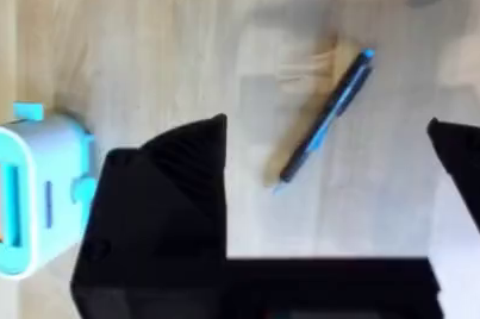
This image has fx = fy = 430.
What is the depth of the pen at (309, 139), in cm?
36.9
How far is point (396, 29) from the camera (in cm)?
34.2
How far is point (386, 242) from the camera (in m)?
0.366
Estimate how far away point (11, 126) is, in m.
0.358
